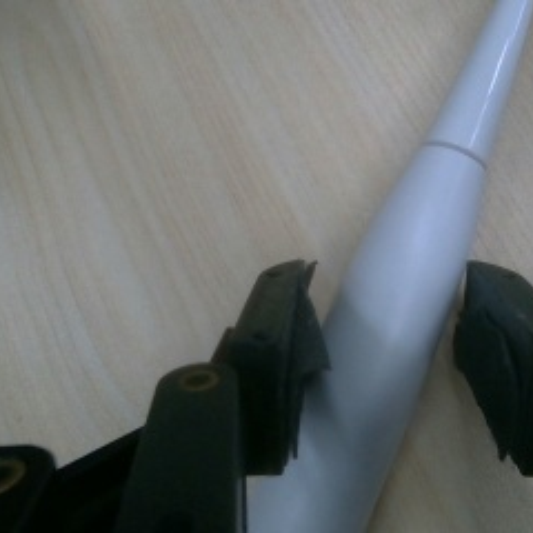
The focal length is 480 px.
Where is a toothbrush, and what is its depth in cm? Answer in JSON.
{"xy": [385, 320], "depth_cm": 8.4}
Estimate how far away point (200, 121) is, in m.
0.13
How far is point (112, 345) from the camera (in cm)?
12.6
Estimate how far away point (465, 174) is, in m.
0.11
